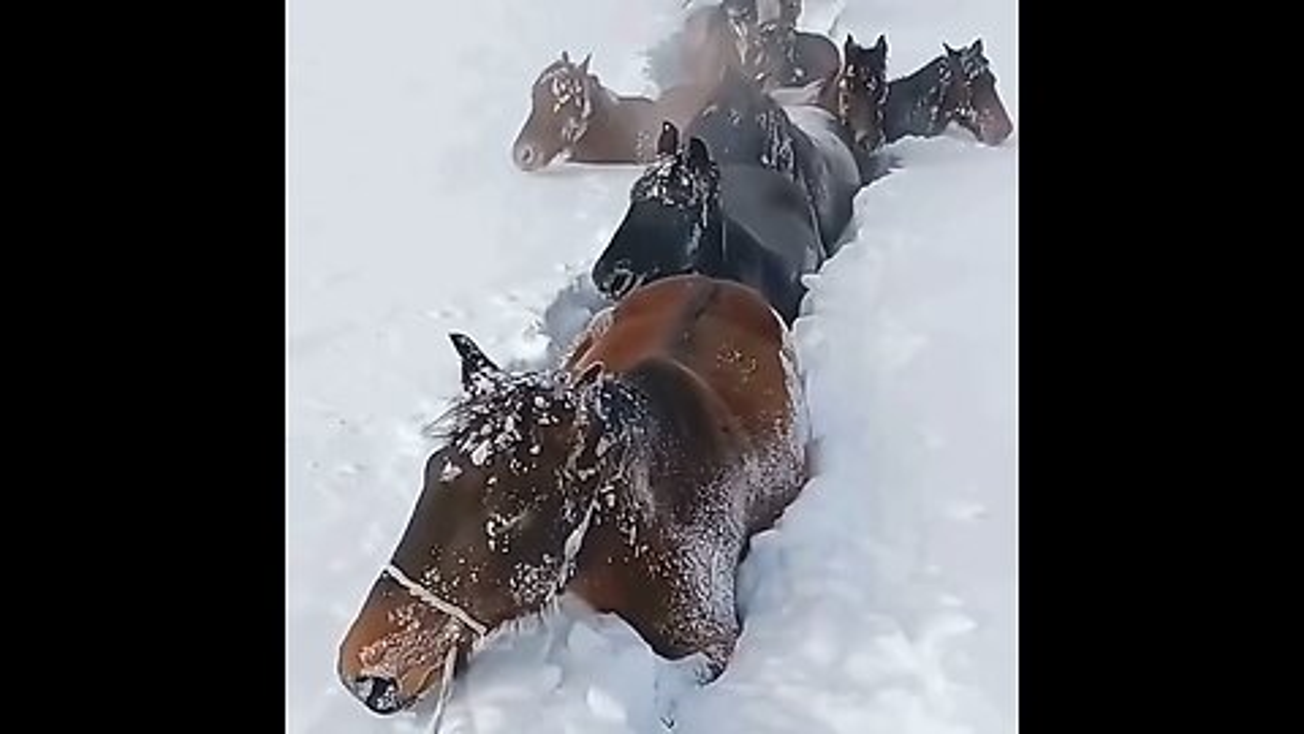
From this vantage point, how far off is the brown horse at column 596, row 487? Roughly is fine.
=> 461 centimetres
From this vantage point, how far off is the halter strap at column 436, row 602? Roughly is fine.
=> 438 centimetres
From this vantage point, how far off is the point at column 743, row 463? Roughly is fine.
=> 502 centimetres
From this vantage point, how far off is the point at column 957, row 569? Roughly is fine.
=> 494 centimetres
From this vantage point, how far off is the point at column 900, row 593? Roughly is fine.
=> 489 centimetres
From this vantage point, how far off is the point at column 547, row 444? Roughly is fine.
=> 453 centimetres
